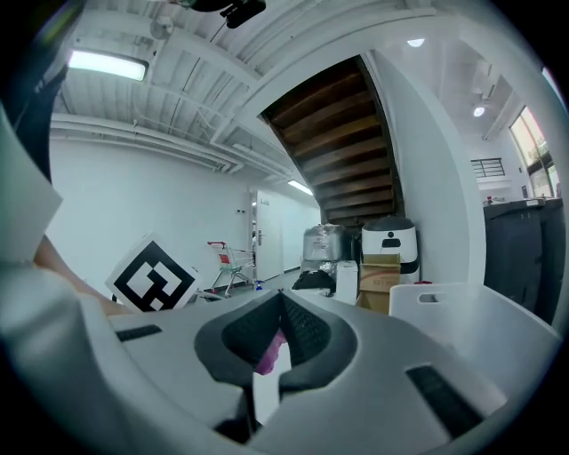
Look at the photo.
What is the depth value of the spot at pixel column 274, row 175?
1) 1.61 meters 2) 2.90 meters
2)
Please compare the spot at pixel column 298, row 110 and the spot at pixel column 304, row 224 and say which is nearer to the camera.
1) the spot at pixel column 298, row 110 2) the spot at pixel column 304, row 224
1)
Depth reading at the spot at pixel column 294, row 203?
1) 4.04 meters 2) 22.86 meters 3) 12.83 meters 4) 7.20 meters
1)
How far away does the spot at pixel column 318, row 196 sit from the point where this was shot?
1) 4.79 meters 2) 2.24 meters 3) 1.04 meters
2)
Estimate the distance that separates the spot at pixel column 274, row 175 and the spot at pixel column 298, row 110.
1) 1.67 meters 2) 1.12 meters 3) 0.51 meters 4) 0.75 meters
1)
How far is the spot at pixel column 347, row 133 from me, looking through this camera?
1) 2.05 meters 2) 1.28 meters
2)
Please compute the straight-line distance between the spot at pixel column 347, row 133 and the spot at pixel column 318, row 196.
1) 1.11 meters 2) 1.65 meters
1)
